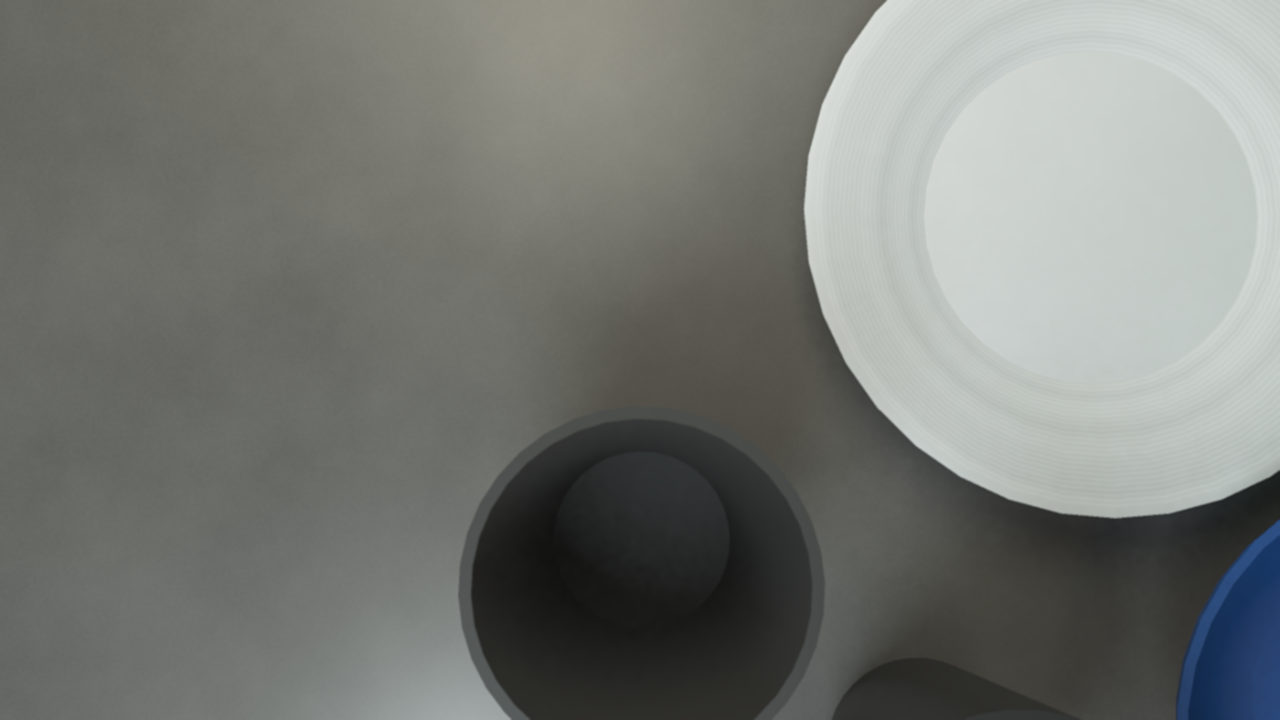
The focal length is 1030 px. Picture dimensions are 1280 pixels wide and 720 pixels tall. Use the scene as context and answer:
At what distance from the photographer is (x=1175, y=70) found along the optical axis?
0.326m

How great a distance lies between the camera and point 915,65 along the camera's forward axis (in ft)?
1.042

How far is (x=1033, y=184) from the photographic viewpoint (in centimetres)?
32.5

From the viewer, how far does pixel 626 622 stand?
1.059ft

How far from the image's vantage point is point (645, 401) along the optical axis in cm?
32.8

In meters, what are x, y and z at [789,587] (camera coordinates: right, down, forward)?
(0.038, 0.058, 0.262)

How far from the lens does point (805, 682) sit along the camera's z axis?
1.070ft

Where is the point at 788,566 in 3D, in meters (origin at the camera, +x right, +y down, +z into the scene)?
(0.038, 0.053, 0.263)

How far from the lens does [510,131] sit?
330mm

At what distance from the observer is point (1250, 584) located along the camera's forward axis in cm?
31.3

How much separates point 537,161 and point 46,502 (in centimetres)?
19.0

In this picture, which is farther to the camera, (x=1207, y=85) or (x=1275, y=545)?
(x=1207, y=85)

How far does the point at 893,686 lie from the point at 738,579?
5.3cm

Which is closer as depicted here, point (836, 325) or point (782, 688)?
point (782, 688)

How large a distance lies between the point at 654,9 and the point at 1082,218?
15.1 cm

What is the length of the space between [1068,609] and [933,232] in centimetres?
12.7

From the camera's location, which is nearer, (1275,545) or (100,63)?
(1275,545)
